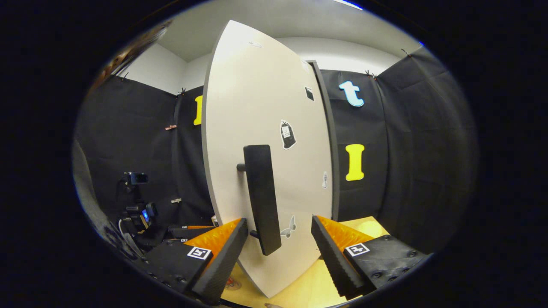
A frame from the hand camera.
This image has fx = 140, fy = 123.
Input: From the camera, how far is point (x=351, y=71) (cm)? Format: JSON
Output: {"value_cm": 92.1}
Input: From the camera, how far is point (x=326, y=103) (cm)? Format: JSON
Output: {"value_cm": 39.4}
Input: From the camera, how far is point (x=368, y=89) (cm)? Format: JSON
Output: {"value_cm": 90.6}
